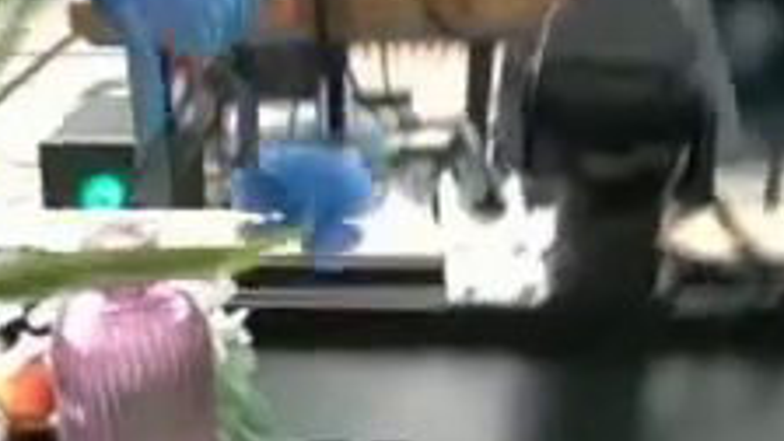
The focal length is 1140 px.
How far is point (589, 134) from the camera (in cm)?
53.7
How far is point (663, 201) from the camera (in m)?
0.563
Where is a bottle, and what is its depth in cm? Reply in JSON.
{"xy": [131, 348], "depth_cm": 41.1}
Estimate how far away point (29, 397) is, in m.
0.511
